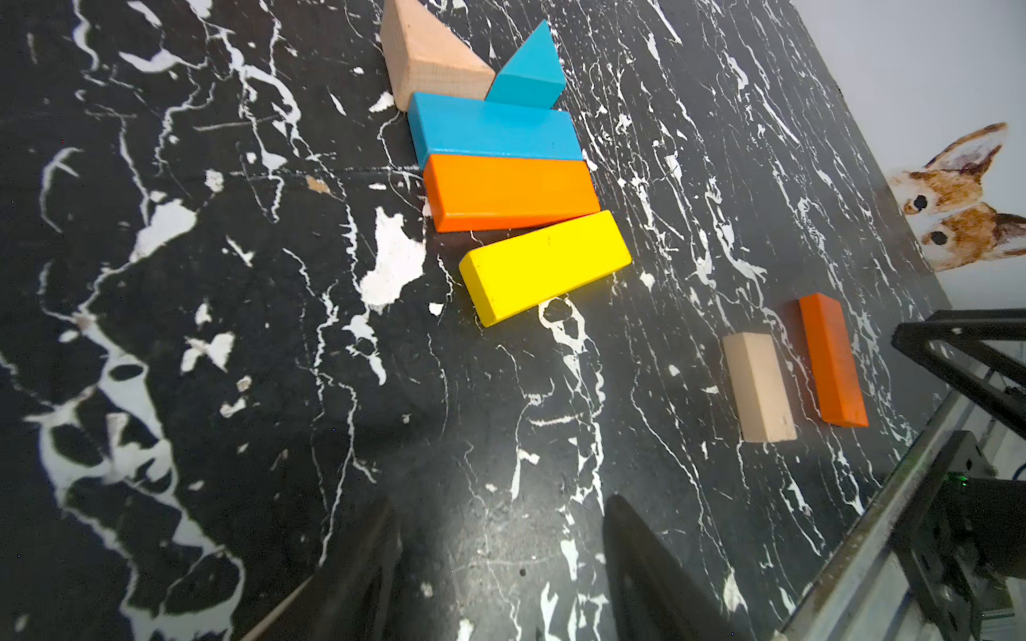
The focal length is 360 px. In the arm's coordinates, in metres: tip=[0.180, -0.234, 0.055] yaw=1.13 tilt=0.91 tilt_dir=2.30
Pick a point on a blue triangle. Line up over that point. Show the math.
Blue triangle: at (529, 69)
Where the gripper would land: (446, 496)
Error right in the image ≈ 0.021 m
Error up in the image ≈ 0.177 m
Image right, in the arm's axes = (cos(yaw), sin(yaw)) = (cos(1.13), sin(1.13)) = (0.427, 0.904)
Image up, in the arm's axes = (-sin(yaw), cos(yaw)) = (-0.904, 0.427)
Move = error right · image right + error up · image up = 0.021 · (0.427, 0.904) + 0.177 · (-0.904, 0.427) = (-0.151, 0.095) m
New position = tip + move = (0.180, -0.234) + (-0.151, 0.095) = (0.029, -0.139) m
Length of the move = √((-0.151)² + 0.095²) = 0.178 m
Lined up before moving (within 0.02 m)? 0.178 ≥ 0.02, so no
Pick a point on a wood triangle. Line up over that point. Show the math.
Wood triangle: at (427, 56)
Where the gripper would land: (446, 496)
Error right in the image ≈ -0.027 m
Error up in the image ≈ 0.160 m
Image right, in the arm's axes = (cos(yaw), sin(yaw)) = (cos(1.13), sin(1.13)) = (0.427, 0.904)
Image up, in the arm's axes = (-sin(yaw), cos(yaw)) = (-0.904, 0.427)
Move = error right · image right + error up · image up = -0.027 · (0.427, 0.904) + 0.160 · (-0.904, 0.427) = (-0.156, 0.044) m
New position = tip + move = (0.180, -0.234) + (-0.156, 0.044) = (0.024, -0.190) m
Length of the move = √((-0.156)² + 0.044²) = 0.162 m
Lined up before moving (within 0.02 m)? 0.162 ≥ 0.02, so no
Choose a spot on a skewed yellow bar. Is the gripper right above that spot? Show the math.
Skewed yellow bar: at (544, 266)
Where the gripper would land: (446, 496)
Error right in the image ≈ 0.036 m
Error up in the image ≈ 0.089 m
Image right, in the arm's axes = (cos(yaw), sin(yaw)) = (cos(1.13), sin(1.13)) = (0.427, 0.904)
Image up, in the arm's axes = (-sin(yaw), cos(yaw)) = (-0.904, 0.427)
Move = error right · image right + error up · image up = 0.036 · (0.427, 0.904) + 0.089 · (-0.904, 0.427) = (-0.065, 0.071) m
New position = tip + move = (0.180, -0.234) + (-0.065, 0.071) = (0.115, -0.163) m
Length of the move = √((-0.065)² + 0.071²) = 0.096 m
Lined up (within 0.02 m)? 0.096 ≥ 0.02, so no
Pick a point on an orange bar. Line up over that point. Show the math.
Orange bar: at (508, 192)
Where the gripper would land: (446, 496)
Error right in the image ≈ 0.018 m
Error up in the image ≈ 0.121 m
Image right, in the arm's axes = (cos(yaw), sin(yaw)) = (cos(1.13), sin(1.13)) = (0.427, 0.904)
Image up, in the arm's axes = (-sin(yaw), cos(yaw)) = (-0.904, 0.427)
Move = error right · image right + error up · image up = 0.018 · (0.427, 0.904) + 0.121 · (-0.904, 0.427) = (-0.102, 0.068) m
New position = tip + move = (0.180, -0.234) + (-0.102, 0.068) = (0.078, -0.166) m
Length of the move = √((-0.102)² + 0.068²) = 0.123 m
Lined up before moving (within 0.02 m)? 0.123 ≥ 0.02, so no
